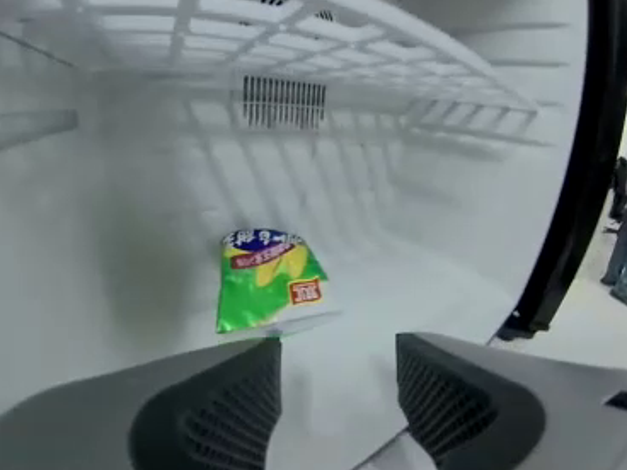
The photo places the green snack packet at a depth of 0.19 m.
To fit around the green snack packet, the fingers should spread 0.08 m.
